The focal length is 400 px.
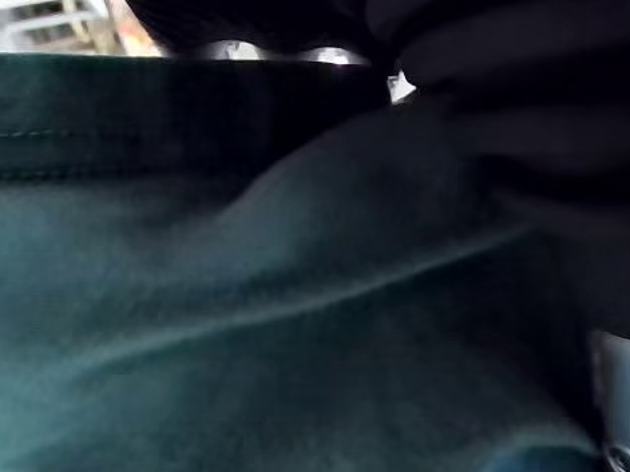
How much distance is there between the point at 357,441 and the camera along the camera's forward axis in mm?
84

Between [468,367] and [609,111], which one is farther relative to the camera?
[468,367]

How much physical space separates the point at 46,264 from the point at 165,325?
0.100ft

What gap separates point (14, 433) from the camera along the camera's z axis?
0.088 meters

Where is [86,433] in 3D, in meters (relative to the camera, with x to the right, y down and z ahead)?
(-0.049, 0.042, 0.090)

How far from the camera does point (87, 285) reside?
9.5 centimetres

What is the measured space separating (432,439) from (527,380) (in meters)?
0.023

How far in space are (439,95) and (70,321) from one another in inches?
3.57

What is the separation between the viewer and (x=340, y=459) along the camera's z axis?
0.276 feet

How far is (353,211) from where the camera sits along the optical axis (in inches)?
3.13

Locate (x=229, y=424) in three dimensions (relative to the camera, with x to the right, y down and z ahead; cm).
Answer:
(-1.8, 4.1, 8.8)

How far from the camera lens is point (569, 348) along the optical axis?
0.253 ft

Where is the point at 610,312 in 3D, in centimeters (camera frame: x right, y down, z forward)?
(4.7, 1.2, 6.1)

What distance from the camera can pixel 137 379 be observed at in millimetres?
93

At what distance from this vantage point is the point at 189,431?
3.53 inches

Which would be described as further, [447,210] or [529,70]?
[447,210]

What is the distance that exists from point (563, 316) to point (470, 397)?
25 mm

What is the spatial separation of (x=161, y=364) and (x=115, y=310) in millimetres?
16

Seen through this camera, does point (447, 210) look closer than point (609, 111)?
No

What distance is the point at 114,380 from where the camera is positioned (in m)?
0.093

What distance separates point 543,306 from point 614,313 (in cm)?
1.7
